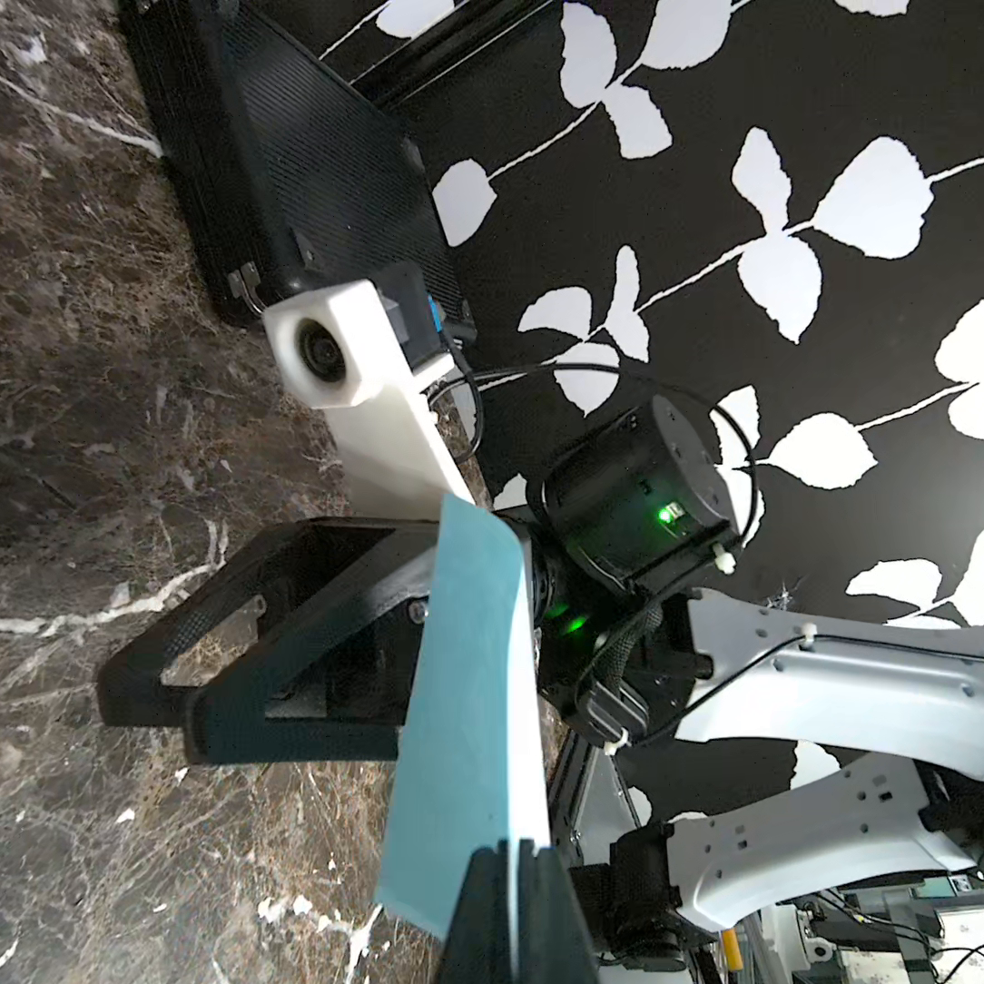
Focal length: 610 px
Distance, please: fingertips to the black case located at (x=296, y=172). 44.3 cm
